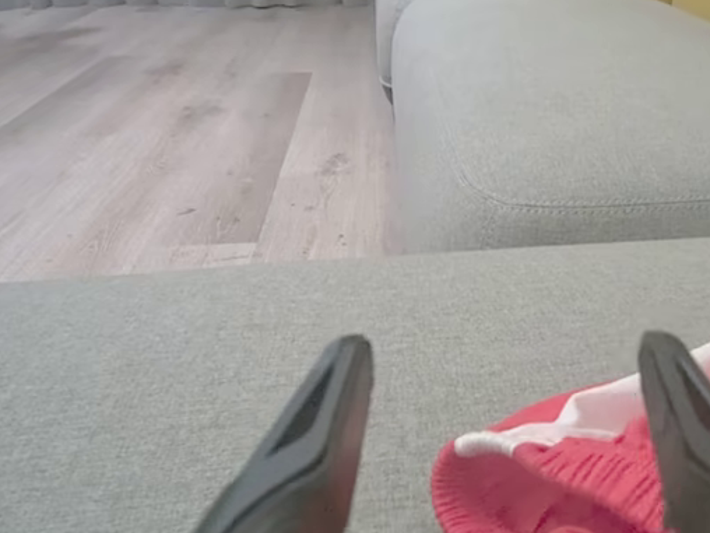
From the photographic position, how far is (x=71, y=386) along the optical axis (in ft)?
0.941

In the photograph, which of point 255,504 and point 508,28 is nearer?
point 255,504

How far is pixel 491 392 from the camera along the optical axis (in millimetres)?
246

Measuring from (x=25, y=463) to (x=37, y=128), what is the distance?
1799 mm

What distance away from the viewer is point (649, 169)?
526mm

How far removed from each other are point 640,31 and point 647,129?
44.6 cm

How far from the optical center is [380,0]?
1.902m

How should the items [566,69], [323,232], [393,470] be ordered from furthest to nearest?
[323,232] > [566,69] > [393,470]

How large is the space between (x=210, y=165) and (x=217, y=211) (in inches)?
9.95

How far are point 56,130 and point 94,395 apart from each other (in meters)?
1.724

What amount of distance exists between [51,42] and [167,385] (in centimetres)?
285.6

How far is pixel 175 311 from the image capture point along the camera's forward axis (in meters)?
0.337

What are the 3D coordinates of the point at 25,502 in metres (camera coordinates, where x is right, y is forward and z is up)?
(-0.100, 0.230, -0.073)

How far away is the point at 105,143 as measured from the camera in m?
1.736

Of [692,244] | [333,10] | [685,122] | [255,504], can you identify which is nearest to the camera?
[255,504]

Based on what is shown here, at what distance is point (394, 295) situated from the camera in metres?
0.326

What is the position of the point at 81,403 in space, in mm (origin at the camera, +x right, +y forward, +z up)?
(-99, 275, -51)

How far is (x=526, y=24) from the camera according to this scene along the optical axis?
0.999m

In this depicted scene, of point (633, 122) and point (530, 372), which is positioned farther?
point (633, 122)

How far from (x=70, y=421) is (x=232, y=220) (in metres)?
1.064

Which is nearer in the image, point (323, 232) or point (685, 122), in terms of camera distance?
point (685, 122)

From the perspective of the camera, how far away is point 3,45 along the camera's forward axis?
2764 millimetres

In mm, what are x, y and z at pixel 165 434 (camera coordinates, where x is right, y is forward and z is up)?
(-64, 250, -58)
